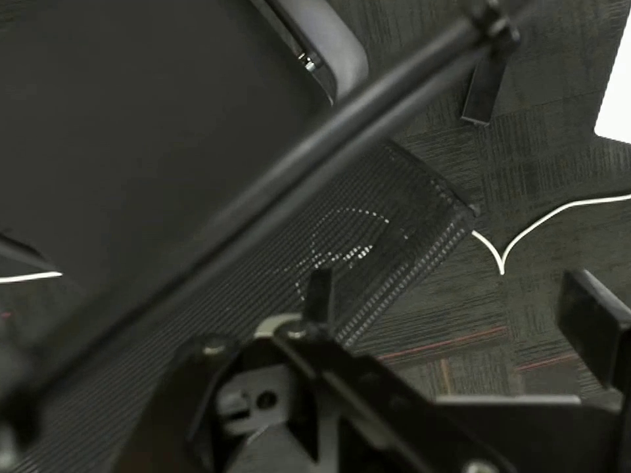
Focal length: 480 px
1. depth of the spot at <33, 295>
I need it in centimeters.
123.8
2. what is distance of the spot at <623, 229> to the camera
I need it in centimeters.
122.7
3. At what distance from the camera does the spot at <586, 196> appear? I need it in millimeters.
1214
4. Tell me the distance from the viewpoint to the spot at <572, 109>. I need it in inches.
45.8
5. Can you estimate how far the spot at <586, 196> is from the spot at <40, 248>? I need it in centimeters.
122.0
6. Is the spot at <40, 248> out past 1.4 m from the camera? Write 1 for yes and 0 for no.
0
